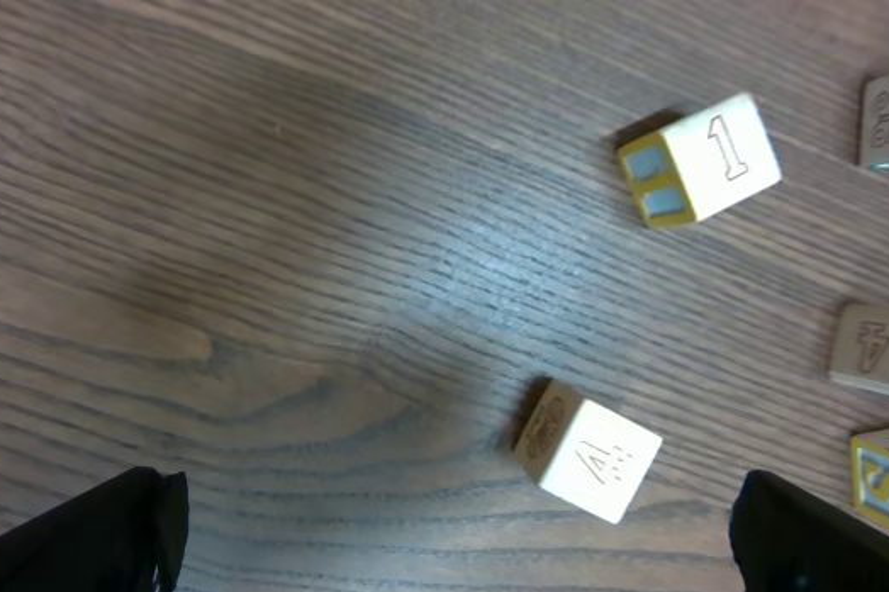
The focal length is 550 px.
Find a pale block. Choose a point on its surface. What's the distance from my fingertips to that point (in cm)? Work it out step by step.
Where the fingertips would meet: at (433, 502), depth ≈ 9.5 cm
Pale block: at (584, 450), depth ≈ 16.4 cm
Ahead = object depth - fingertip depth = 16.4 - 9.5 = 6.9 cm
Right of the fingertips ≈ 4.4 cm
Down from the fingertips ≈ 0.9 cm
Total distance = √(ahead² + right² + down²) = √(6.9² + 4.4² + 0.9²) = 8.2 cm
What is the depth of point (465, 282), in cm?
18.6
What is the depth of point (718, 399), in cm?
20.2
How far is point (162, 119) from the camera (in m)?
0.169
